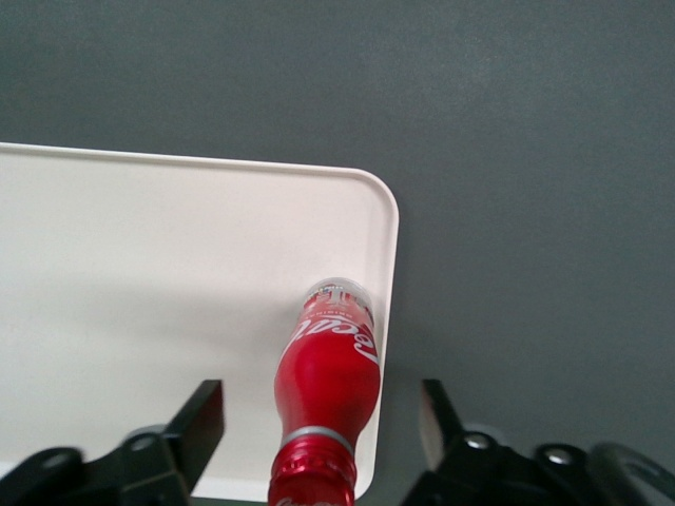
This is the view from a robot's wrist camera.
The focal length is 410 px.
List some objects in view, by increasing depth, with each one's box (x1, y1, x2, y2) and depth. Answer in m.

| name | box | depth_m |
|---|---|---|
| red coca-cola bottle | [268, 278, 381, 506] | 0.163 |
| white tray | [0, 143, 398, 502] | 0.293 |

